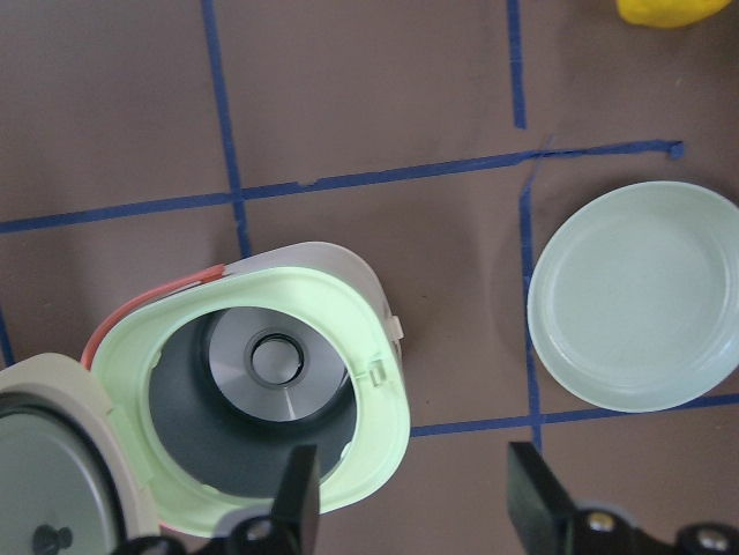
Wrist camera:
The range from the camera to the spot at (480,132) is 44 centimetres.
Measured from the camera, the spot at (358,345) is 30 centimetres away.
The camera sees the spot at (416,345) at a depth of 48 centimetres.
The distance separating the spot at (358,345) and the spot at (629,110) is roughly 31 centimetres.
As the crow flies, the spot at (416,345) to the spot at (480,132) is 19 centimetres.
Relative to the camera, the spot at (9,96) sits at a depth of 45 centimetres.
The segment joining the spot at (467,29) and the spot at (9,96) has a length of 39 centimetres.
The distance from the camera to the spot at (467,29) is 43 centimetres.
